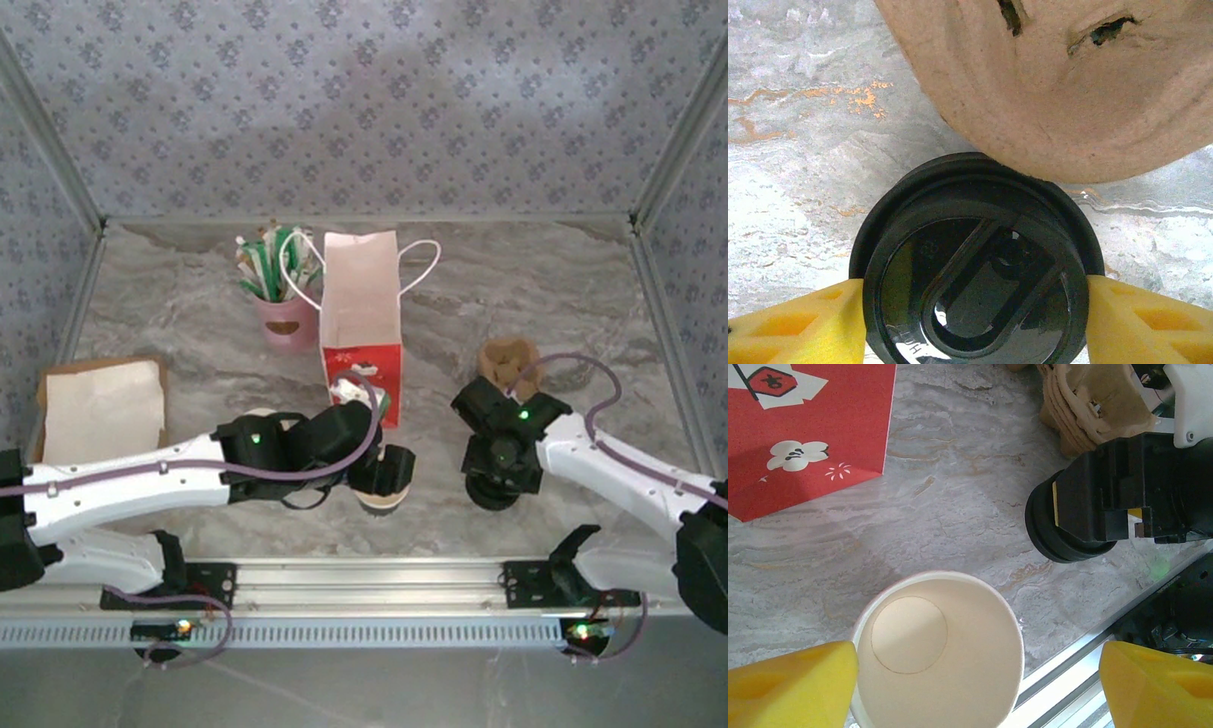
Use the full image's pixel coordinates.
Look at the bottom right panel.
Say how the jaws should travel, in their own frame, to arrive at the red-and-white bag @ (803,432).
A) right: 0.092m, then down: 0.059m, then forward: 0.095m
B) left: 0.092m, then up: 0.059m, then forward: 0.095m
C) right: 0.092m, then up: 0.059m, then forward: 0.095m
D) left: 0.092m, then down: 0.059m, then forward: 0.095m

B) left: 0.092m, then up: 0.059m, then forward: 0.095m

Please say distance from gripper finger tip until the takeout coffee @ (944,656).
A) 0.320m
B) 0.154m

B) 0.154m

